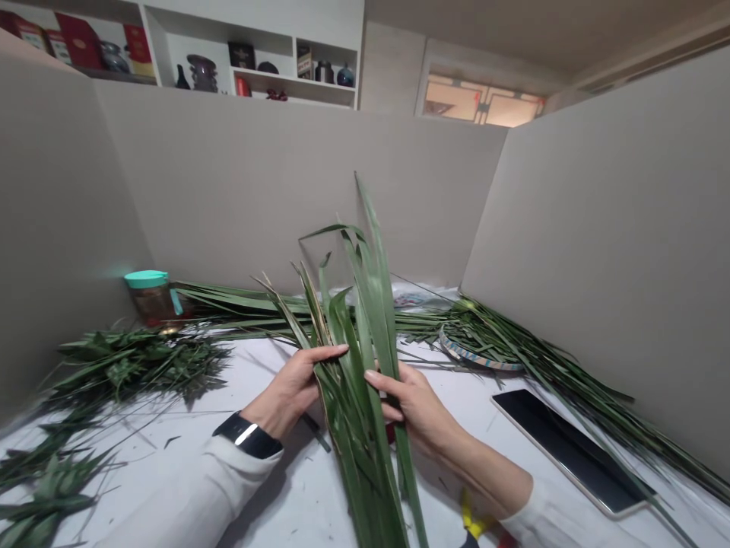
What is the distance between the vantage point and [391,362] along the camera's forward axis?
30.1 cm

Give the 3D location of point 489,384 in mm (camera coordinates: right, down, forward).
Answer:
(220, 260, 427)

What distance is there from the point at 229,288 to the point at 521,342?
0.676m

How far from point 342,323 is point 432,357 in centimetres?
26.3

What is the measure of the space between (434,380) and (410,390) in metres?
0.211

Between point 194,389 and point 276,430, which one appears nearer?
point 276,430

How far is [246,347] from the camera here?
50.1 cm

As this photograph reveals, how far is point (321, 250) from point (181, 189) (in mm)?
368

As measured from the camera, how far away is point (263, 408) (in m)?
0.247

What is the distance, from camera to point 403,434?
26.0 centimetres

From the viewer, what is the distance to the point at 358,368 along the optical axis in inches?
11.79

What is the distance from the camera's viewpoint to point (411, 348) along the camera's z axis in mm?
525

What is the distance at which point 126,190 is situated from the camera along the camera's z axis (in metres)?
0.484

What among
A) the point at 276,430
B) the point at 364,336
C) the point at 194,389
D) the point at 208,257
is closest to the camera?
the point at 276,430

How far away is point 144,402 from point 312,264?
41.7 cm

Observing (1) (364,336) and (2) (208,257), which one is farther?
(2) (208,257)

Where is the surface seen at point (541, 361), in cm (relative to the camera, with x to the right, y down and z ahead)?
(31.1, 20.6, 42.5)

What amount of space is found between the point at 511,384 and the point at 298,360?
0.391 metres

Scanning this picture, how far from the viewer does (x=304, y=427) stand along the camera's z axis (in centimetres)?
32.0

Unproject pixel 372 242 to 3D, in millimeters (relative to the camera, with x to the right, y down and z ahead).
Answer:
(13, -75, 423)

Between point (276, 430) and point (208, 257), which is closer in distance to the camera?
point (276, 430)

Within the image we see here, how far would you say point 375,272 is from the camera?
387 millimetres

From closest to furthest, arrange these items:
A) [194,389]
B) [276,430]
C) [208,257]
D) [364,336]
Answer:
[276,430] → [364,336] → [194,389] → [208,257]
